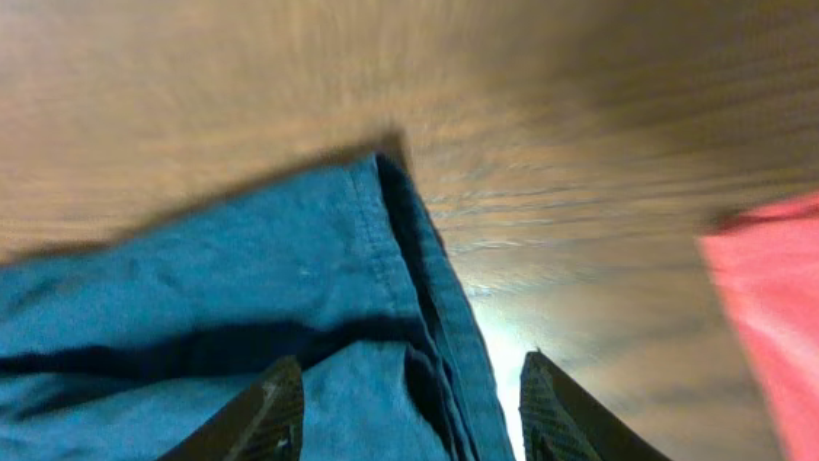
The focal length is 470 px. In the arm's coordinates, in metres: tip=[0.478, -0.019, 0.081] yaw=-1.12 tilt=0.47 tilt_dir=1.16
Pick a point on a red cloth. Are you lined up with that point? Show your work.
Red cloth: pixel (793, 256)
Spot straight below the gripper: (483, 293)
Gap right in the picture ≈ 0.097 m
Gap up in the picture ≈ 0.021 m
Picture right, in the arm's axes = (cos(yaw), sin(yaw)) = (cos(-1.12), sin(-1.12)) = (0.436, -0.900)
Picture up, in the arm's axes = (-sin(yaw), cos(yaw)) = (0.900, 0.436)
Move = gap right · picture right + gap up · picture up = 0.097 · (0.436, -0.900) + 0.021 · (0.900, 0.436) = (0.061, -0.078) m
Goal = tip + move = (0.478, -0.019) + (0.061, -0.078) = (0.539, -0.097) m
Distance to move = √(0.061² + (-0.078)²) = 0.099 m
Lined up (within 0.02 m)? 0.099 ≥ 0.02, so no
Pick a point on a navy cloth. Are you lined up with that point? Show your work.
Navy cloth: pixel (114, 339)
Spot straight below the gripper: (483, 293)
Gap right in the picture ≈ -0.186 m
Gap up in the picture ≈ -0.039 m
Picture right, in the arm's axes = (cos(yaw), sin(yaw)) = (cos(-1.12), sin(-1.12)) = (0.436, -0.900)
Picture up, in the arm's axes = (-sin(yaw), cos(yaw)) = (0.900, 0.436)
Move = gap right · picture right + gap up · picture up = -0.186 · (0.436, -0.900) + (-0.039) · (0.900, 0.436) = (-0.116, 0.150) m
Goal = tip + move = (0.478, -0.019) + (-0.116, 0.150) = (0.362, 0.131) m
Distance to move = √((-0.116)² + 0.150²) = 0.190 m
Lined up (within 0.02 m)? 0.190 ≥ 0.02, so no
